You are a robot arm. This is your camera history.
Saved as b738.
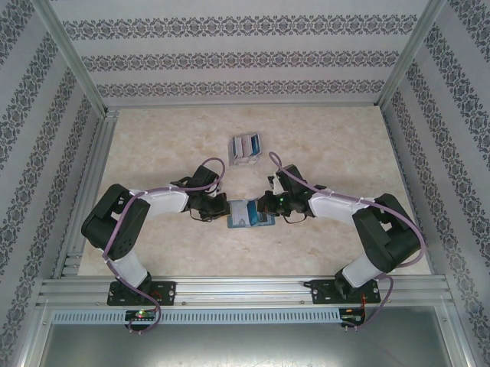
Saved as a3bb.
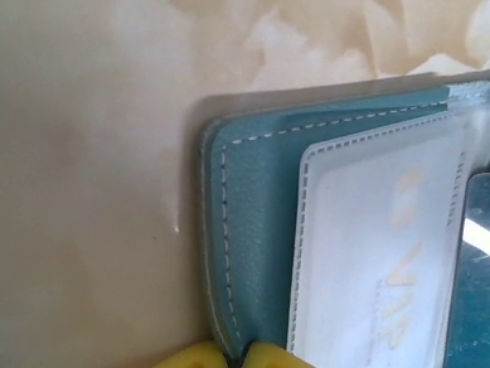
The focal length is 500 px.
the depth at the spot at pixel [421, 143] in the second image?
10.0 centimetres.
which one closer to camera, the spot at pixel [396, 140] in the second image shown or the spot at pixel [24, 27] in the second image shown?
The spot at pixel [24, 27] in the second image shown.
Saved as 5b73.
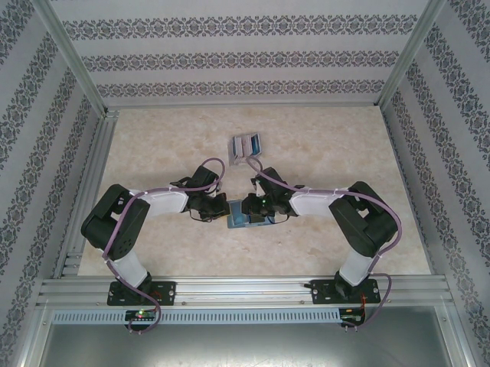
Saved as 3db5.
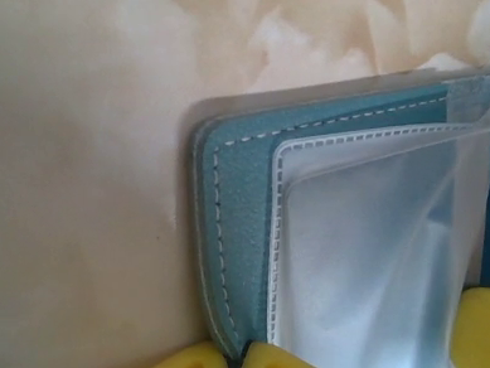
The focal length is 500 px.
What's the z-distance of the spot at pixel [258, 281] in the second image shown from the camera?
8.4 centimetres.
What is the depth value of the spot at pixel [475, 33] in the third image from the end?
10.7 centimetres.
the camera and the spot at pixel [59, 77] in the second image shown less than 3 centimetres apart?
No.
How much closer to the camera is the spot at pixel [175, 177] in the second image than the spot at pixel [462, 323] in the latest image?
3.4 centimetres.
